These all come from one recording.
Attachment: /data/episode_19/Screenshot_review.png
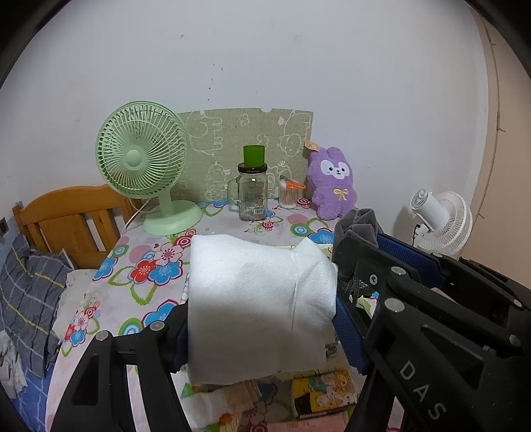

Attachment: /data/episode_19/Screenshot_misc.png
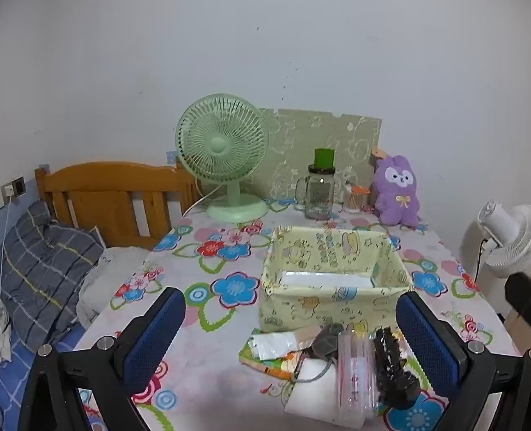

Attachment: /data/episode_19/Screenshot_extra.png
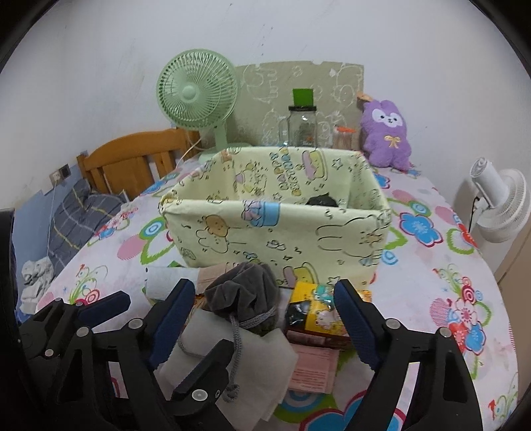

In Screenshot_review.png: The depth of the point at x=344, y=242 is 11.4 centimetres.
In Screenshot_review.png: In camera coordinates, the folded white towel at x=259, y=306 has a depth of 9.0 centimetres.
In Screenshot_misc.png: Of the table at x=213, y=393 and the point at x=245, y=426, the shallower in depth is the point at x=245, y=426.
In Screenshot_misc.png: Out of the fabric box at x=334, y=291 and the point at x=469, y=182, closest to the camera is the fabric box at x=334, y=291.
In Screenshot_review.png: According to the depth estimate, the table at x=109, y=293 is 30.0 centimetres from the camera.
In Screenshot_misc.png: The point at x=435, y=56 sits 54.9 centimetres from the camera.
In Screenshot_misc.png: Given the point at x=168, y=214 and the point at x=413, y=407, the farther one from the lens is the point at x=168, y=214.
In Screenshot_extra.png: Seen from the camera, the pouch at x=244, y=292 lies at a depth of 14.1 centimetres.
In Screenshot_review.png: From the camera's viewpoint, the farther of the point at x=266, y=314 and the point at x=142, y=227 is the point at x=142, y=227.
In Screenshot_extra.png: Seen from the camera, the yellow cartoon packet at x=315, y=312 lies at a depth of 15.2 centimetres.
